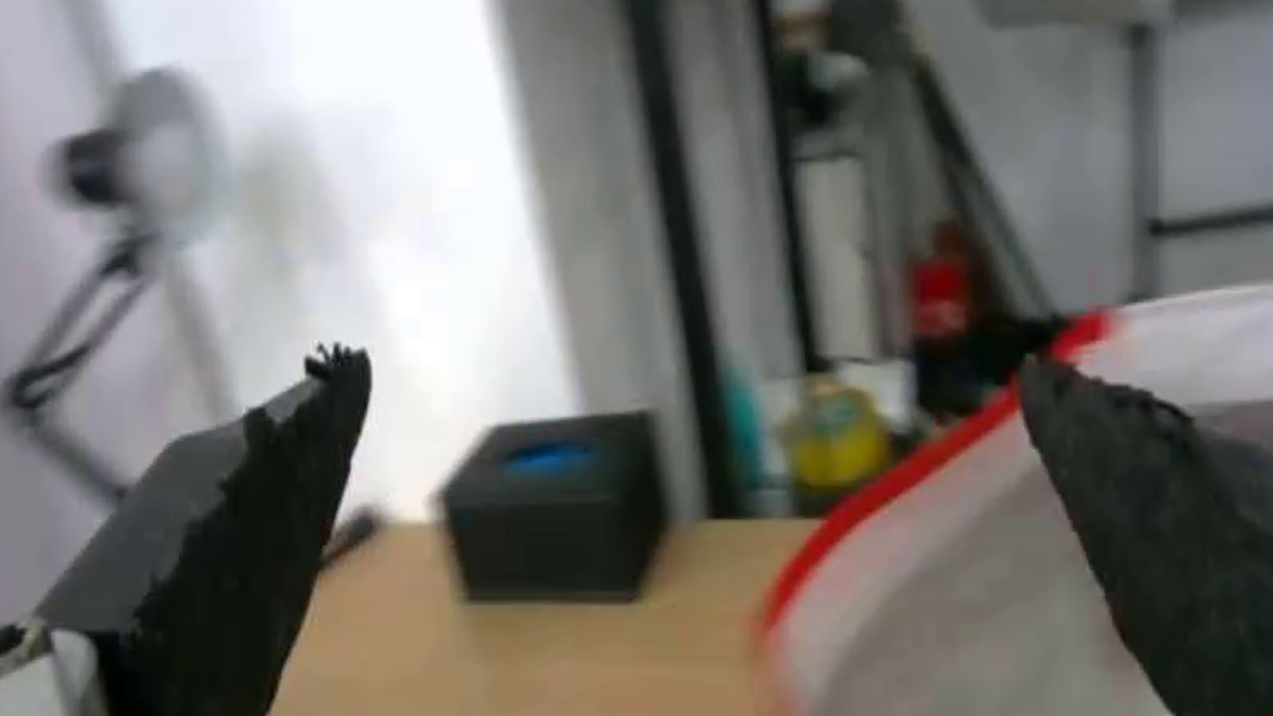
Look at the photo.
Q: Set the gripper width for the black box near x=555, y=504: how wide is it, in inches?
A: 8.3 in
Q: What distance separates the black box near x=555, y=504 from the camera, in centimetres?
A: 72.3 cm
